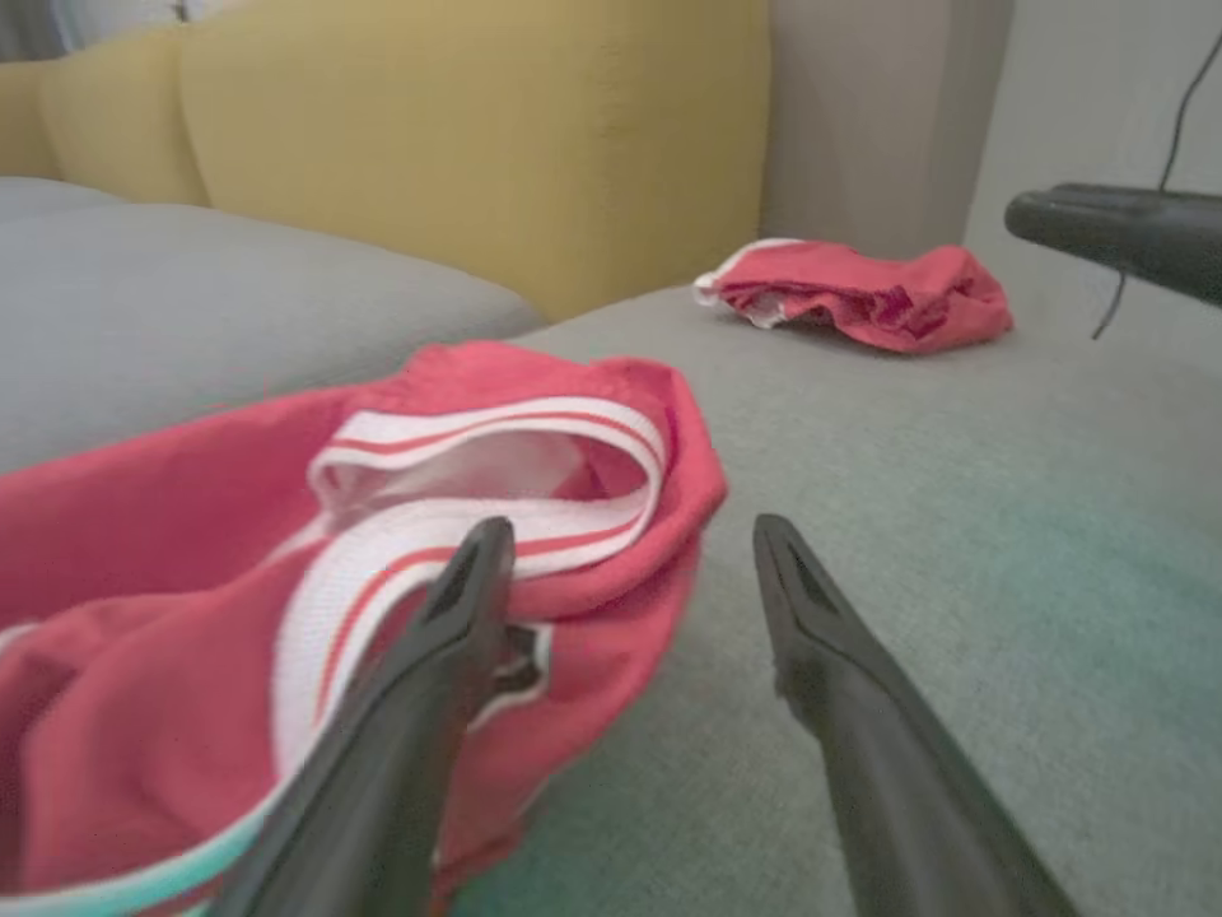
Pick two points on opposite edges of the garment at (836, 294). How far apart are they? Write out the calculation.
Real span ≈ 19.6 cm
Edges: (694, 289), (1005, 302)
Apparent span = √((1005 − 694)² + (302 − 289)²) = 311 px
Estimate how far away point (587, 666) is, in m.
0.099
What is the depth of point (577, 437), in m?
0.118
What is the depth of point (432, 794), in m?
0.070
